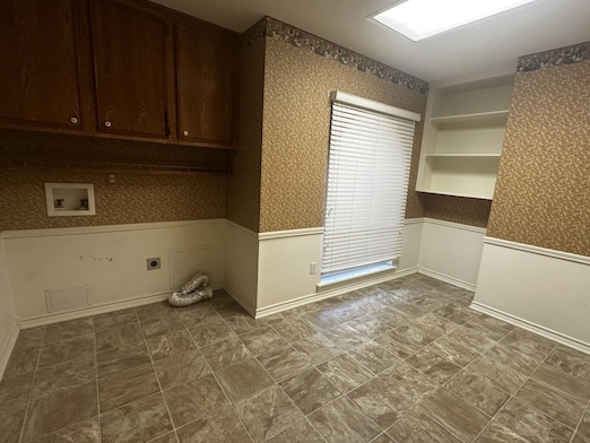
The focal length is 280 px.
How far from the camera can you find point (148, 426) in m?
1.44

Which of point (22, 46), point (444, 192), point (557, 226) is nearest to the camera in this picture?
point (22, 46)

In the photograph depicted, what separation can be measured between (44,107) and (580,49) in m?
3.89

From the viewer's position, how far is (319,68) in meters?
2.45

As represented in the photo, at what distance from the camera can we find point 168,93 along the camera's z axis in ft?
7.48

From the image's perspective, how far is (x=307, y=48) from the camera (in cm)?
235

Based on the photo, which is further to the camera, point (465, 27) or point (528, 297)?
point (528, 297)

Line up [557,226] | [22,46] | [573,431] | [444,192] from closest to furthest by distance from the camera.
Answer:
[573,431]
[22,46]
[557,226]
[444,192]

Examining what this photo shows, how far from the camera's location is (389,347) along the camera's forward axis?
217 centimetres

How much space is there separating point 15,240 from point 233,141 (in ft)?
5.84

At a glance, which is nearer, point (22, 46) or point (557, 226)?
point (22, 46)

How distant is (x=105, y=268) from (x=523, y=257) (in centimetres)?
371

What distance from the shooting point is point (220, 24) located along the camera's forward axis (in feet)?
7.70

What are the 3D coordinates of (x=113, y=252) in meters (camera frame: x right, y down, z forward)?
(-1.55, 0.27, 2.47)

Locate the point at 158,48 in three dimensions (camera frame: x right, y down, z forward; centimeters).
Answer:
(-103, -132, 220)

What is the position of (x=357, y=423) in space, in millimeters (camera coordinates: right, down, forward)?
(342, 1092, 1497)

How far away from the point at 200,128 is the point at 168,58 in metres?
0.54

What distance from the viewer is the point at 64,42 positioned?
1909 millimetres

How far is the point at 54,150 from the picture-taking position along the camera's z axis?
217 centimetres

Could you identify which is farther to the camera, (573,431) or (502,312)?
(502,312)

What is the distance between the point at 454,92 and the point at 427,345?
295 centimetres

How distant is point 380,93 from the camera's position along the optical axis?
2.91 m

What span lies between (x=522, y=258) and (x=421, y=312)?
3.40 feet
